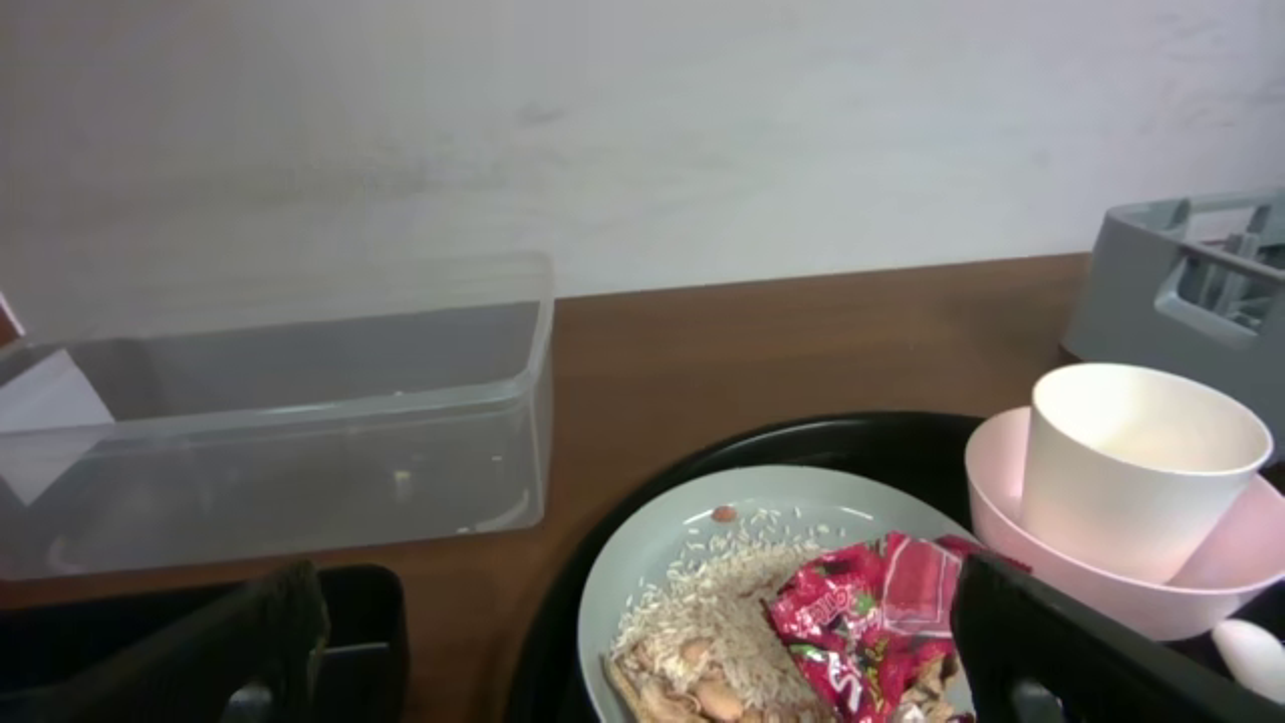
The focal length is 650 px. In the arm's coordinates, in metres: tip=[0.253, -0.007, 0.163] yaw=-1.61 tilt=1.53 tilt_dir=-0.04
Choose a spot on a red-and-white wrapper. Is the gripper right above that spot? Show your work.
Red-and-white wrapper: at (872, 615)
Spot straight below the gripper: below the picture
Offset right in the picture: about 0.081 m
Offset up in the picture: about 0.107 m
Picture right, in the arm's axes = (cos(yaw), sin(yaw)) = (cos(-1.61), sin(-1.61)) = (-0.039, -0.999)
Picture up, in the arm's axes = (-sin(yaw), cos(yaw)) = (0.999, -0.039)
Move = offset right * picture right + offset up * picture up = 0.081 * (-0.039, -0.999) + 0.107 * (0.999, -0.039) = (0.104, -0.085) m
New position = tip + move = (0.253, -0.007) + (0.104, -0.085) = (0.357, -0.092) m
Distance to move = sqrt(0.104^2 + (-0.085)^2) = 0.134 m
Lined up (within 0.02 m)? 0.134 >= 0.02, so no
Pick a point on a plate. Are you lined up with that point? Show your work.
Plate: at (782, 501)
Spot straight below the gripper: below the picture
Offset right in the picture: about 0.064 m
Offset up in the picture: about 0.202 m
Picture right, in the arm's axes = (cos(yaw), sin(yaw)) = (cos(-1.61), sin(-1.61)) = (-0.039, -0.999)
Picture up, in the arm's axes = (-sin(yaw), cos(yaw)) = (0.999, -0.039)
Move = offset right * picture right + offset up * picture up = 0.064 * (-0.039, -0.999) + 0.202 * (0.999, -0.039) = (0.199, -0.072) m
New position = tip + move = (0.253, -0.007) + (0.199, -0.072) = (0.452, -0.079) m
Distance to move = sqrt(0.199^2 + (-0.072)^2) = 0.212 m
Lined up (within 0.02 m)? 0.212 >= 0.02, so no
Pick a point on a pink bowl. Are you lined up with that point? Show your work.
Pink bowl: at (996, 483)
Spot straight below the gripper: below the picture
Offset right in the picture: about 0.161 m
Offset up in the picture: about 0.177 m
Picture right, in the arm's axes = (cos(yaw), sin(yaw)) = (cos(-1.61), sin(-1.61)) = (-0.039, -0.999)
Picture up, in the arm's axes = (-sin(yaw), cos(yaw)) = (0.999, -0.039)
Move = offset right * picture right + offset up * picture up = 0.161 * (-0.039, -0.999) + 0.177 * (0.999, -0.039) = (0.171, -0.168) m
New position = tip + move = (0.253, -0.007) + (0.171, -0.168) = (0.424, -0.175) m
Distance to move = sqrt(0.171^2 + (-0.168)^2) = 0.240 m
Lined up (within 0.02 m)? 0.240 >= 0.02, so no
